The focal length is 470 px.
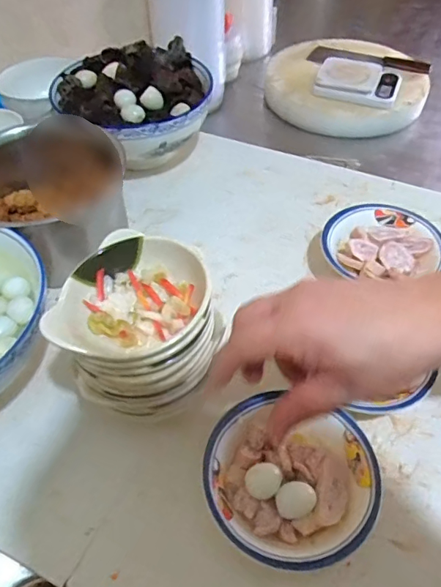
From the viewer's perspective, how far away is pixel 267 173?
64.0 cm

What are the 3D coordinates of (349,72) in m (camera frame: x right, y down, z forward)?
(0.319, -0.547, 1.165)

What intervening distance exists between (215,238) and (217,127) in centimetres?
82.7

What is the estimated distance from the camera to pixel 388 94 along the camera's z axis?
1124mm

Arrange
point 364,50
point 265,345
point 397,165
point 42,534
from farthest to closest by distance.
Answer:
point 364,50
point 397,165
point 42,534
point 265,345

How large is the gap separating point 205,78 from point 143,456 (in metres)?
0.489

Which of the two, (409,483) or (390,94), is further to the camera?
(390,94)

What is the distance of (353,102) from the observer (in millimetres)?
1142

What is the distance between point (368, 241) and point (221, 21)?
85.3 centimetres

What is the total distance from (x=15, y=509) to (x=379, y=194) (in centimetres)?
53.0

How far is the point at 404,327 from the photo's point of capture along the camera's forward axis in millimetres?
272

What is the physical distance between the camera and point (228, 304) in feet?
1.656

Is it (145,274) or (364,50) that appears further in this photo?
(364,50)

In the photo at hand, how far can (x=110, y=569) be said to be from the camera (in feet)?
1.128

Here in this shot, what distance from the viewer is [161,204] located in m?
0.595

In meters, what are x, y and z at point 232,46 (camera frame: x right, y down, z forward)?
(0.033, -0.671, 1.281)

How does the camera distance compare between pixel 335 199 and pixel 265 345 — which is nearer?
pixel 265 345

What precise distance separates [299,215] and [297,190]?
52mm

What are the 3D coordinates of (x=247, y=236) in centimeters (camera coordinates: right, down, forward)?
(3.2, -6.9, 56.3)

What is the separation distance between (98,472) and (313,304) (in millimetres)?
233

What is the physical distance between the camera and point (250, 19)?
129.2 centimetres

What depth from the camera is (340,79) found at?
1150 mm

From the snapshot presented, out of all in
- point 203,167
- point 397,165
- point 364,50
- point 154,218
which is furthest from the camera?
point 364,50
